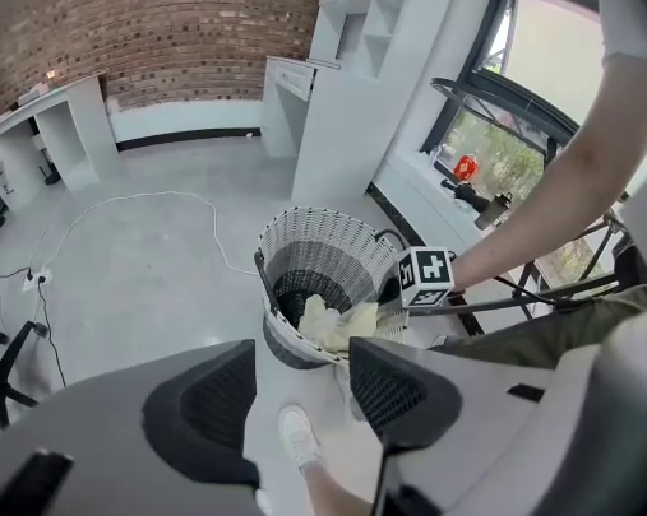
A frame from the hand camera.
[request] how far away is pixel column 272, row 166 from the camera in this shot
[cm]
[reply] About 133.7cm
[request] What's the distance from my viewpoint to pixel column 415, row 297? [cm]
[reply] About 28.8cm
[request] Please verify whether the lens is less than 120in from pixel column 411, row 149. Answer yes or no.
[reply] Yes
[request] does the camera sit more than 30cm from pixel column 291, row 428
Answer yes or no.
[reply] Yes
